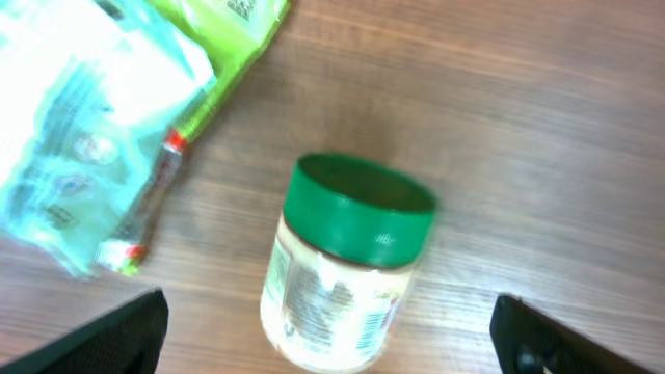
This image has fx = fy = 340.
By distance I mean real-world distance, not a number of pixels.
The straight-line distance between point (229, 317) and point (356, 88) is 6.3 inches.
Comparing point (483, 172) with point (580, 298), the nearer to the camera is point (483, 172).
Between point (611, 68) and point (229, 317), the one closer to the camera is point (611, 68).
